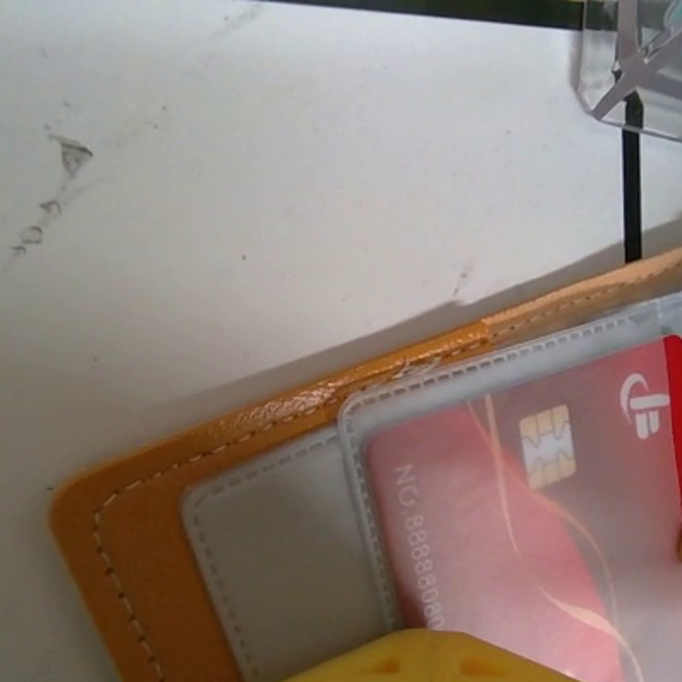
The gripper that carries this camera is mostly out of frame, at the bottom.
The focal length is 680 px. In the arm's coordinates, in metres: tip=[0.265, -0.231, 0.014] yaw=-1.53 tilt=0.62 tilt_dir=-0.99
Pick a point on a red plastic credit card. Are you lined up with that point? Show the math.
Red plastic credit card: at (536, 517)
Going straight down, the gripper lands at: (407, 644)
Gap right in the image ≈ 0.017 m
Gap up in the image ≈ 0.018 m
Image right, in the arm's axes = (cos(yaw), sin(yaw)) = (cos(-1.53), sin(-1.53)) = (0.041, -0.999)
Image up, in the arm's axes = (-sin(yaw), cos(yaw)) = (0.999, 0.041)
Move = gap right * image right + gap up * image up = 0.017 * (0.041, -0.999) + 0.018 * (0.999, 0.041) = (0.019, -0.016) m
Goal = tip + move = (0.265, -0.231) + (0.019, -0.016) = (0.284, -0.247) m
Length of the move = sqrt(0.019^2 + (-0.016)^2) = 0.025 m
Lined up (within 0.02 m)? 0.025 >= 0.02, so no
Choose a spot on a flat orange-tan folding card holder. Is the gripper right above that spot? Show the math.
Flat orange-tan folding card holder: at (134, 538)
Going straight down, the gripper lands at: (407, 644)
Gap right in the image ≈ -0.036 m
Gap up in the image ≈ 0.023 m
Image right, in the arm's axes = (cos(yaw), sin(yaw)) = (cos(-1.53), sin(-1.53)) = (0.041, -0.999)
Image up, in the arm's axes = (-sin(yaw), cos(yaw)) = (0.999, 0.041)
Move = gap right * image right + gap up * image up = -0.036 * (0.041, -0.999) + 0.023 * (0.999, 0.041) = (0.022, 0.037) m
Goal = tip + move = (0.265, -0.231) + (0.022, 0.037) = (0.287, -0.194) m
Length of the move = sqrt(0.022^2 + 0.037^2) = 0.043 m
Lined up (within 0.02 m)? 0.043 >= 0.02, so no
